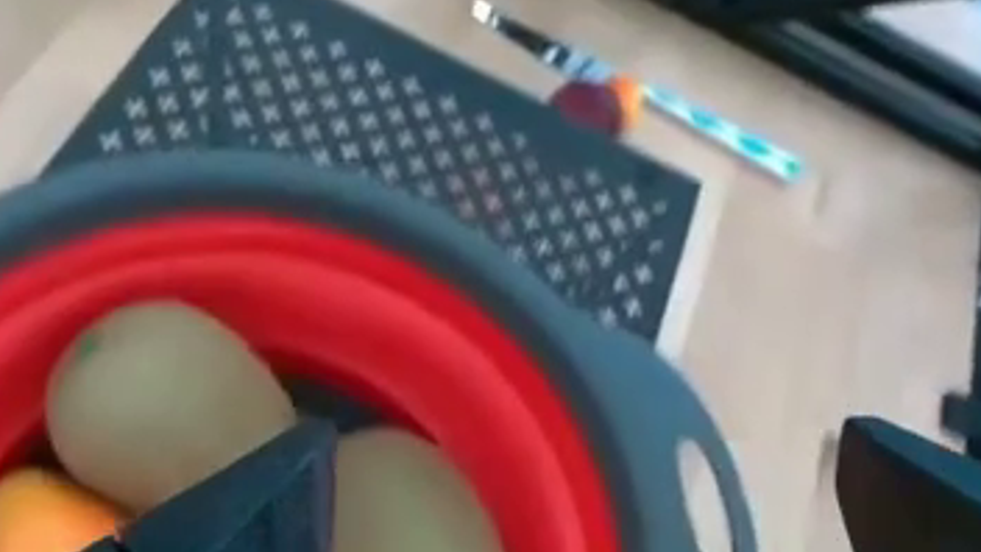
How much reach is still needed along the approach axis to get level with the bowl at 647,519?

approximately 8.8 centimetres

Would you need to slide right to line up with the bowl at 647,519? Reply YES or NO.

YES

